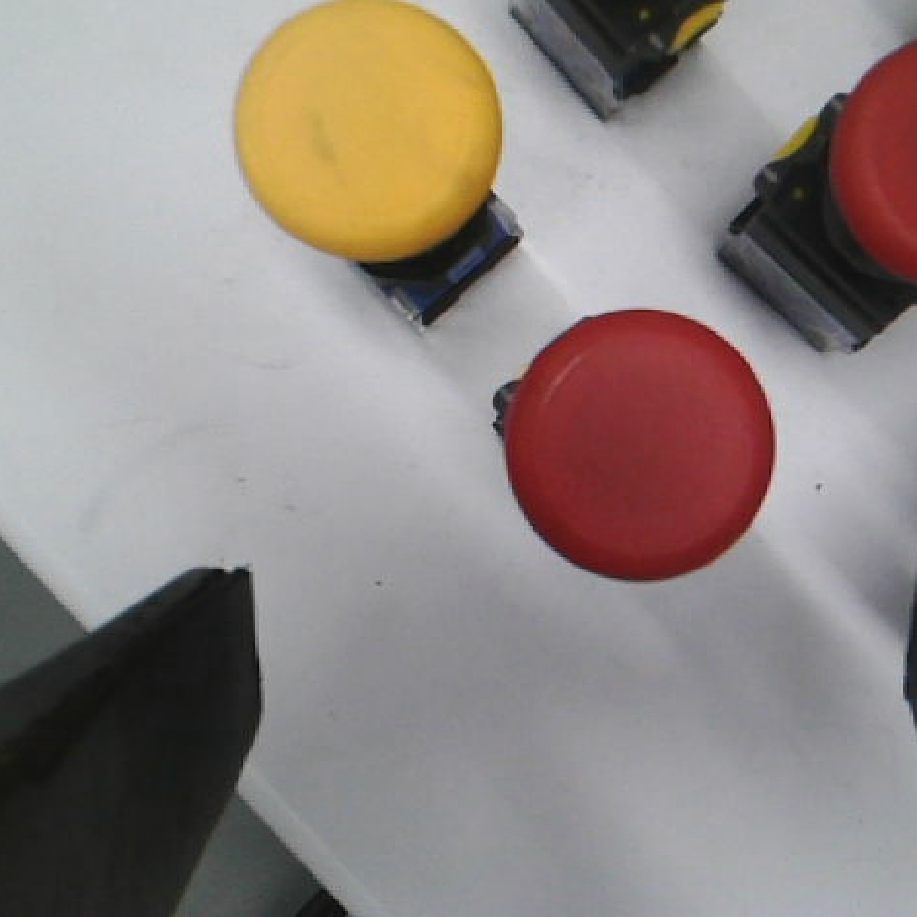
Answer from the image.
Tell me whether the jaws would still fall short of the red button at (635,421) once pushed 5 cm along their axis. True or false? false
Relative to the gripper's current aim, how far over and up or down is the red button at (635,421)? 0.8 cm right, 2.4 cm up
